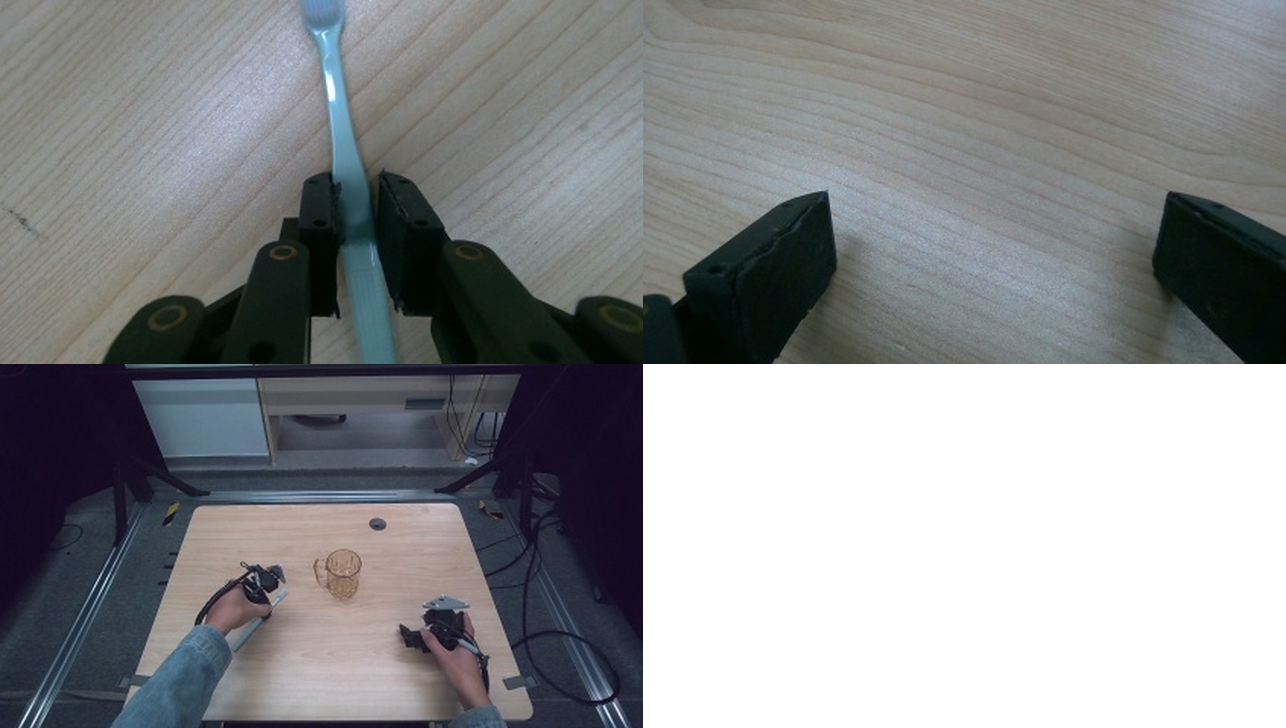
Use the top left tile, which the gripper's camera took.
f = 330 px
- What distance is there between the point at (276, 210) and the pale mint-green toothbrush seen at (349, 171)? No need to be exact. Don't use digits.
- Thirty-three millimetres
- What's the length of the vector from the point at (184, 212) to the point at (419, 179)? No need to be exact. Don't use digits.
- Eighty-one millimetres
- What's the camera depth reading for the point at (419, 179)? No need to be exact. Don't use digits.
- One hundred nine millimetres
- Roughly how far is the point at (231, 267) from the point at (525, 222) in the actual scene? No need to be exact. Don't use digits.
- One hundred three millimetres
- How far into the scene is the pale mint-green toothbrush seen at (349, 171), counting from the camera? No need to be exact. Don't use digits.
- Ninety-three millimetres
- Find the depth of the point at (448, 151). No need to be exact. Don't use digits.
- One hundred six millimetres
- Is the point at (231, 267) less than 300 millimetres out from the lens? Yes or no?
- Yes
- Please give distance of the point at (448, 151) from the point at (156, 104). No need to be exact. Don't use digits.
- Ninety-six millimetres
